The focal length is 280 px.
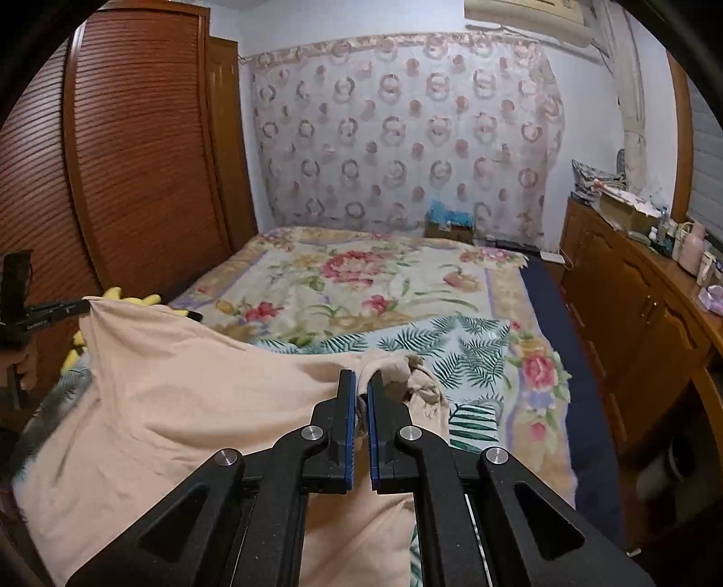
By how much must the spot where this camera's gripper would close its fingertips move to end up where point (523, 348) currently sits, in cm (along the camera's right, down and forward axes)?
(44.9, 7.5, 54.5)

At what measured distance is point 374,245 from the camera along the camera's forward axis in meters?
1.27

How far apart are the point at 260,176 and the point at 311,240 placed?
1124 millimetres

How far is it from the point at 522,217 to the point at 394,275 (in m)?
1.20

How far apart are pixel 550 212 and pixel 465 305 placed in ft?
4.35

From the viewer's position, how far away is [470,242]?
1533 millimetres

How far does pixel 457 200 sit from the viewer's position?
5.567ft

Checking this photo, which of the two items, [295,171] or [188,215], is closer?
[188,215]

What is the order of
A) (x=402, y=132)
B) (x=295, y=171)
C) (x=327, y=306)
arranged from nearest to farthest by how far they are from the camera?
(x=327, y=306)
(x=402, y=132)
(x=295, y=171)

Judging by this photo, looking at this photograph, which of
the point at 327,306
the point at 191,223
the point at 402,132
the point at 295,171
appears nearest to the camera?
the point at 327,306

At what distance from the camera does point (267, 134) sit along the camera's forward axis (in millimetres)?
1767

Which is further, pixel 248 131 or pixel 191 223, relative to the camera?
pixel 248 131

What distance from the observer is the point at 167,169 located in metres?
0.83

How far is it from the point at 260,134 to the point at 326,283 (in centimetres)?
160.6

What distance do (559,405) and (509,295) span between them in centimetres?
48.7

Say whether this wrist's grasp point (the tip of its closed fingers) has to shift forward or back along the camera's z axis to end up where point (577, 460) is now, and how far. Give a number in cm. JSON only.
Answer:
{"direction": "forward", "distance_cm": 25.4}

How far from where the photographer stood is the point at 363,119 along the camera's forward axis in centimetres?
156.4

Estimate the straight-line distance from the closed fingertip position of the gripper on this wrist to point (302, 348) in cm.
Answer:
59.6

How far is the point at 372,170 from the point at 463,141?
653 mm

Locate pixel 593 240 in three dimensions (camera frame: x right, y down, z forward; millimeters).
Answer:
(1297, -371, 1121)

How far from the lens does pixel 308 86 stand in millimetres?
1488

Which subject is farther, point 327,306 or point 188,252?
point 188,252

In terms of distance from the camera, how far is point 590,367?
58.6 cm

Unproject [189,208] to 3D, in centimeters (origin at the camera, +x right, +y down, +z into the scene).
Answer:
(-74.1, -43.0, 100.4)

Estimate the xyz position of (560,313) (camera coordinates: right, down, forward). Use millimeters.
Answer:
(695, 19, 797)

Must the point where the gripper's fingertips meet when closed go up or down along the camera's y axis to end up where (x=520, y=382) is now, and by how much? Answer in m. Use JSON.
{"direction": "down", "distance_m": 0.142}

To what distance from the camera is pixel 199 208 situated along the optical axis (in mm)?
1058
